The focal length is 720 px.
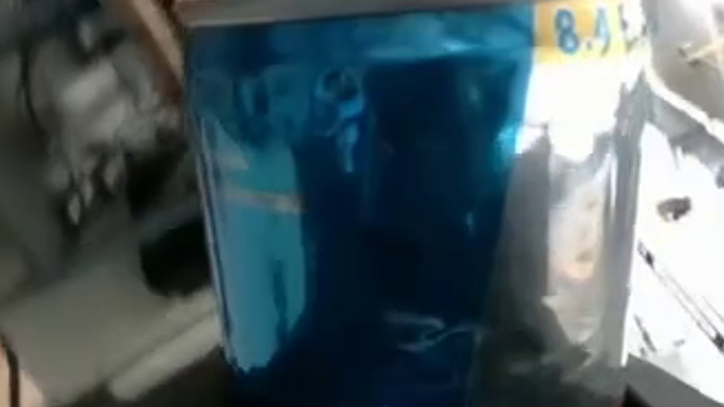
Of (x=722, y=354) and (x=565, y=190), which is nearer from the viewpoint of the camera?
(x=565, y=190)

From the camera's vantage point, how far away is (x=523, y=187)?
7.0 cm

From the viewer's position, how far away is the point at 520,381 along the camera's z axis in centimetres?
7.4

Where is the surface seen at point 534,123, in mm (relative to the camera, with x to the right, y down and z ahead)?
(16, -7, 69)

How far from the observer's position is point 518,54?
0.222 feet

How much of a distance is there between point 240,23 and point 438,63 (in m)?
0.019

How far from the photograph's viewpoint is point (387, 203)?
7.0 centimetres

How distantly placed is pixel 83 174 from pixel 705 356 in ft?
8.837

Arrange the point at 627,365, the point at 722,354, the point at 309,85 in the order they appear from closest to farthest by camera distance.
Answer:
the point at 309,85
the point at 627,365
the point at 722,354

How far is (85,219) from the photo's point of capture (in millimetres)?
2148

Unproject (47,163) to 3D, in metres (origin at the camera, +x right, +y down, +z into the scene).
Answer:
(-0.901, -0.113, 2.046)

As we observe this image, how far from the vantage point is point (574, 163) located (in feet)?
0.235

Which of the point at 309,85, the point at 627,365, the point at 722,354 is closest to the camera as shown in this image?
the point at 309,85

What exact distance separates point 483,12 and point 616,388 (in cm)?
4.4

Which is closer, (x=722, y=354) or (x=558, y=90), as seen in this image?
(x=558, y=90)

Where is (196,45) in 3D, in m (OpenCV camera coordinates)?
(-0.017, -0.016, 0.074)

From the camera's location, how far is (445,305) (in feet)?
0.236

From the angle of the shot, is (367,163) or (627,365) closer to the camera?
(367,163)

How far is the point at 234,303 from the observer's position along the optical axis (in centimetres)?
7.9

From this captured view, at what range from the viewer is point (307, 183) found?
0.231 feet

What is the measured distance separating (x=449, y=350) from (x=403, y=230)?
1.4cm
